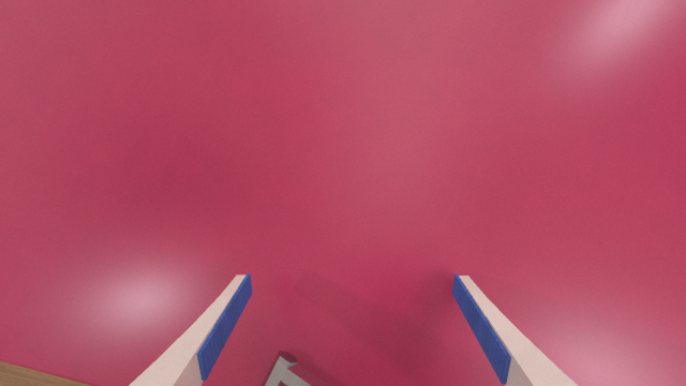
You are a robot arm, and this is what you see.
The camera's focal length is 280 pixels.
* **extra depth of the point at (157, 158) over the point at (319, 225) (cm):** 2.8
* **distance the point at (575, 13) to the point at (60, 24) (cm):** 34.1
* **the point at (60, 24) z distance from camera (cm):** 21.6
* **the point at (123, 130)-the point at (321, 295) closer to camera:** point at (321, 295)
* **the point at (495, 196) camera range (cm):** 12.4
